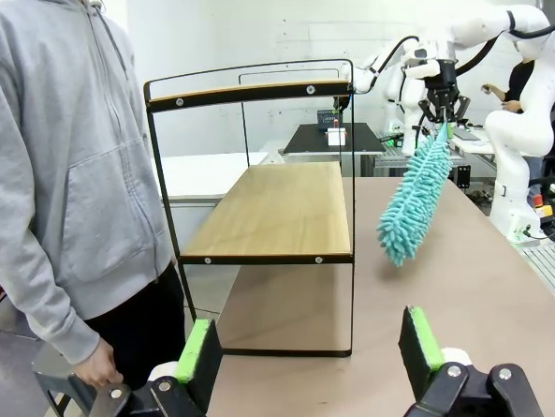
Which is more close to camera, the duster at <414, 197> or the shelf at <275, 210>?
the shelf
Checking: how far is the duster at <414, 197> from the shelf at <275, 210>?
10.4 inches
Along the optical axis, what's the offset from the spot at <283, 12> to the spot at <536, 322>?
-108.9 inches
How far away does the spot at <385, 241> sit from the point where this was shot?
22.0 inches
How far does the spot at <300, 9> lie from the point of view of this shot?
123.8 inches
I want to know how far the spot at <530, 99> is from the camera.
29.9 inches
